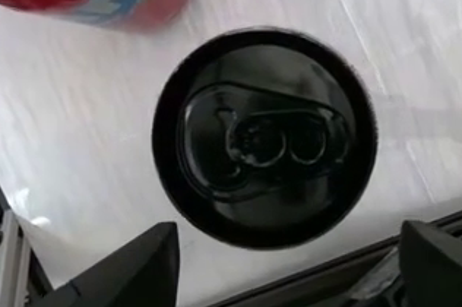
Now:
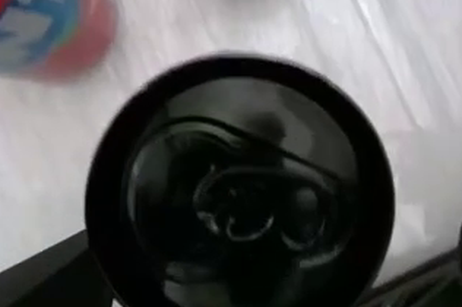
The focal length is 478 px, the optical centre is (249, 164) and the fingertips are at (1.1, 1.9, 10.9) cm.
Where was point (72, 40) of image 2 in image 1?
out of view
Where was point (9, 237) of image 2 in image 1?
[105, 168]
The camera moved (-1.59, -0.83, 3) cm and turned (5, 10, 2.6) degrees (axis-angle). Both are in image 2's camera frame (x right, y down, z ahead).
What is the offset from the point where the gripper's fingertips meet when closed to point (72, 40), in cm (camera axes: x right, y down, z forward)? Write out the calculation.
In image 1: out of view, so can't triangulate
Depth ≈ 17.7 cm
Right of the camera = (x − centre x) × depth / focal length = (72 − 249) × 17.7 / 478 = -6.6 cm
Down from the camera = (y − centre y) × depth / focal length = (40 − 164) × 17.7 / 478 = -4.6 cm
From the fingertips = (right, down, depth) − fingertips = (-6.6, -4.6, 17.7) − (1.1, 1.9, 10.9) = (-7.7, -6.5, 6.8) cm
Between the fingers? no
